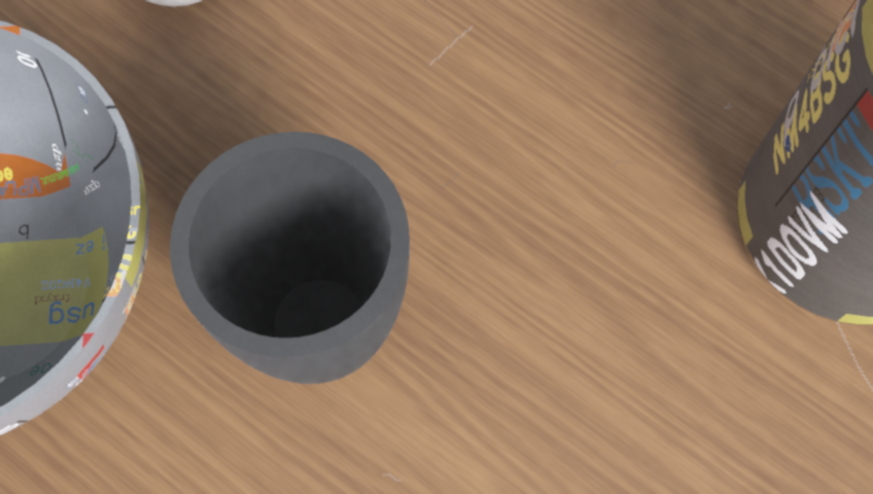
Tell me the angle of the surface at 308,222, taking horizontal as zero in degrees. Approximately 80 deg
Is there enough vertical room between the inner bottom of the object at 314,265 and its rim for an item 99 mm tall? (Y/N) N
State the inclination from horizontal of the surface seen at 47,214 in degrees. Approximately 0 deg
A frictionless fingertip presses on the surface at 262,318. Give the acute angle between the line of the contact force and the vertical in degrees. Approximately 75 deg
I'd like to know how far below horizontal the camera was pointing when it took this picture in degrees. Approximately 70 deg
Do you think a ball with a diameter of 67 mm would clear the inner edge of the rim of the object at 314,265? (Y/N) N
